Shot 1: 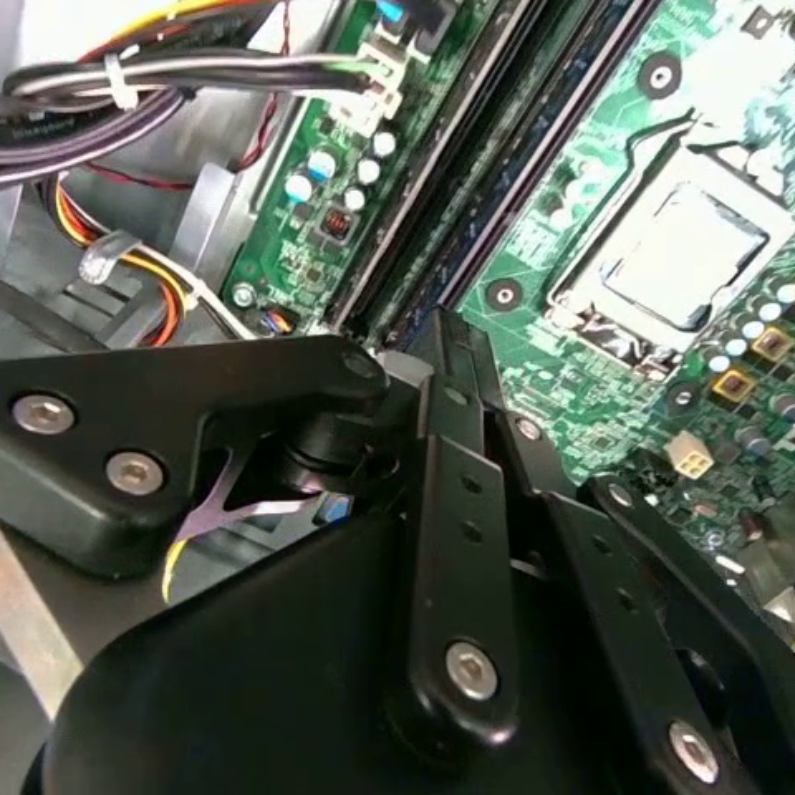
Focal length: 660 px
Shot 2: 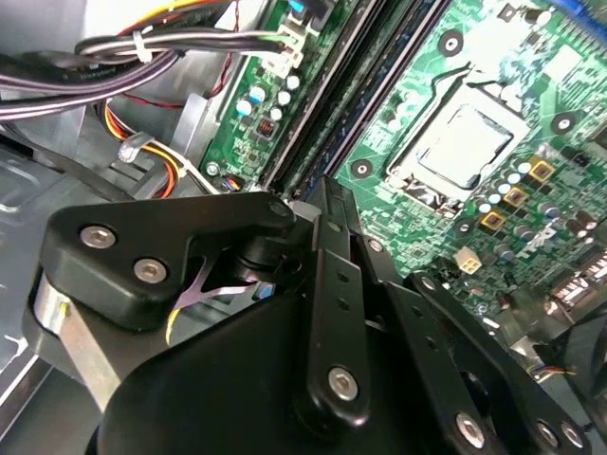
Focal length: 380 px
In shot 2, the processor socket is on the right.
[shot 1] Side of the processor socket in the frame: right.
